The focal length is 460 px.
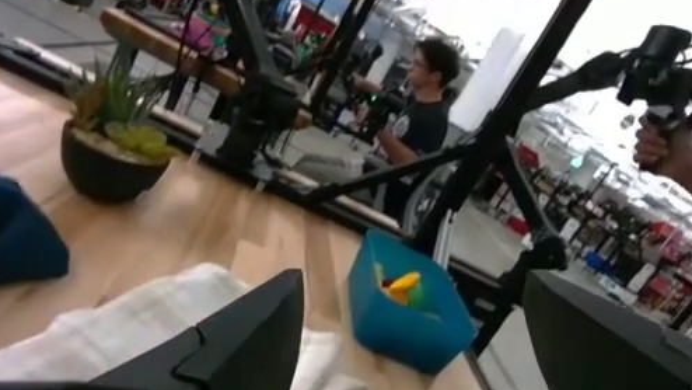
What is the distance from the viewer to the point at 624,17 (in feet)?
11.848

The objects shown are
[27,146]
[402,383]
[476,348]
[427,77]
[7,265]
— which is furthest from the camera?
[427,77]

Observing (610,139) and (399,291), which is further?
(610,139)

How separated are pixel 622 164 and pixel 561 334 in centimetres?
438.4

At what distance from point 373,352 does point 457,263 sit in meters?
0.445

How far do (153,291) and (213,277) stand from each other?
58 mm

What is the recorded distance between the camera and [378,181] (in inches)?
30.50

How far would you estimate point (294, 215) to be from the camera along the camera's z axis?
0.729m

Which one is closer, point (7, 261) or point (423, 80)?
point (7, 261)

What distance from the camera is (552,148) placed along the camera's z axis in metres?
4.084

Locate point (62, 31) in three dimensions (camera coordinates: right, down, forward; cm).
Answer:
(-252.6, -145.6, 431.3)

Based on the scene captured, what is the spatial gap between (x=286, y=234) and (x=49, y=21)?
4836 mm

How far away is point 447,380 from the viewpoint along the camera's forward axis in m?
0.497

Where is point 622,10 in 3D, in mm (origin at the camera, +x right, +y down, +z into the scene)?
(2274, -1516, 3594)

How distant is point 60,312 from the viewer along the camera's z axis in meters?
0.329

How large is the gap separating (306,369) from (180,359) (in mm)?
308

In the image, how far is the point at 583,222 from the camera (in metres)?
3.819

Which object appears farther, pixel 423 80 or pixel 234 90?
pixel 423 80

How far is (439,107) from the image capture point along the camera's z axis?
85.53 inches

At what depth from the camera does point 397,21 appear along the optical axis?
430.2cm

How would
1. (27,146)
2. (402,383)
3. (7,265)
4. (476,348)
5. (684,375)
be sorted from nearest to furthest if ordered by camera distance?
(684,375)
(7,265)
(402,383)
(27,146)
(476,348)

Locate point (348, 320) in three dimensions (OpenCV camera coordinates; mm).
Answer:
(3, 143, 513)

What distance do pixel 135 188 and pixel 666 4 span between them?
425.5cm
